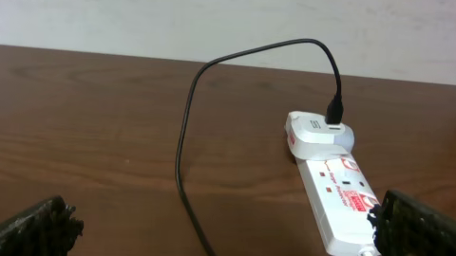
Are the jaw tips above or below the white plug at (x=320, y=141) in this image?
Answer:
Below
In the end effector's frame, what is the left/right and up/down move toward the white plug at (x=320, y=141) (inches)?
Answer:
Right: 4.4 inches; down: 4.0 inches
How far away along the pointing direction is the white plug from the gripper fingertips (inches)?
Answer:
8.8 inches
